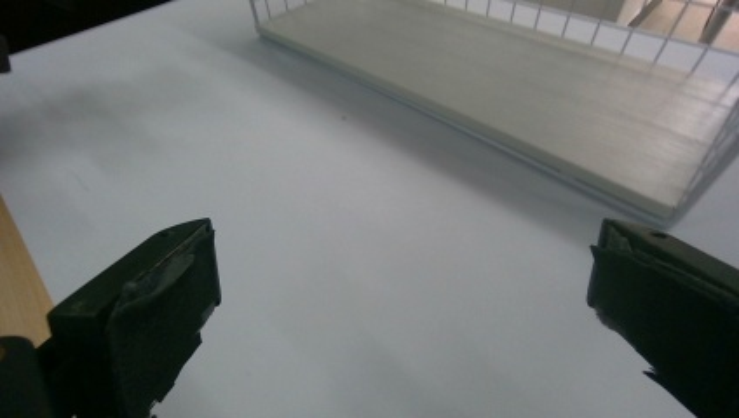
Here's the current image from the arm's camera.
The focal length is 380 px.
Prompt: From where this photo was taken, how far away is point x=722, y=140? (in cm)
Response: approximately 23.4 cm

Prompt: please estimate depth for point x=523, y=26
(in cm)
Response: approximately 34.8 cm

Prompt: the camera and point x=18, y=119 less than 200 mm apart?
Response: nope

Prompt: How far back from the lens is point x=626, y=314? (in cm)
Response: approximately 7.8 cm

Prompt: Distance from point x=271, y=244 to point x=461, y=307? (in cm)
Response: approximately 11.2 cm

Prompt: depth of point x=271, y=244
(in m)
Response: approximately 0.221 m

